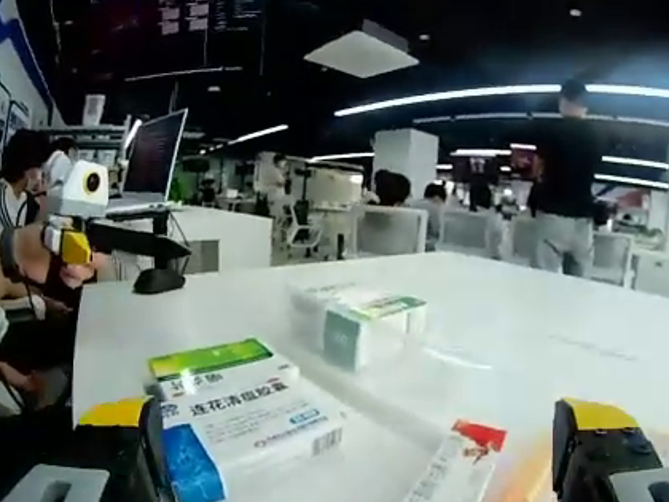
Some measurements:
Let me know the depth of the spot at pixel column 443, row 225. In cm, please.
About 289.8 cm from the camera.
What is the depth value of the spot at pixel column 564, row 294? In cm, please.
Maybe 67.5 cm.
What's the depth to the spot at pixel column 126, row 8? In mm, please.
Estimated at 643 mm.
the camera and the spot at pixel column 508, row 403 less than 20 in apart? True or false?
true
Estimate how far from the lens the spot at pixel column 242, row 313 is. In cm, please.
Its depth is about 48.7 cm.
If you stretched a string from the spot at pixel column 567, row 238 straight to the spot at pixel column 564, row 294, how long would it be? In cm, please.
~121.5 cm
